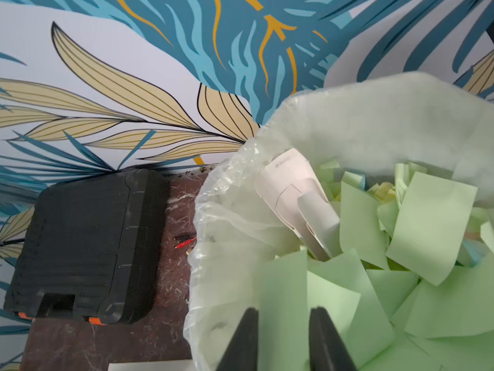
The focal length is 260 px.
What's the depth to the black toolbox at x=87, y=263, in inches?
About 20.2 in.
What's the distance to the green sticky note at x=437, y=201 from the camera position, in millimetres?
About 205 mm.
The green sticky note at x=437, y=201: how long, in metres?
About 0.074 m.
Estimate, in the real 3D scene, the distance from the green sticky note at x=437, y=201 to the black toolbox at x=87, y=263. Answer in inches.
About 24.3 in.
